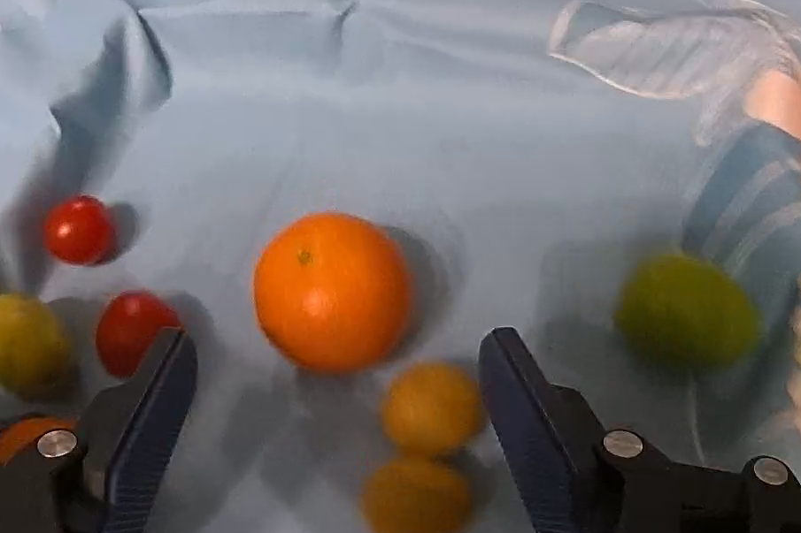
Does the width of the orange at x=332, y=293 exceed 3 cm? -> yep
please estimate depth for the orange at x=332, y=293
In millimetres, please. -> 135
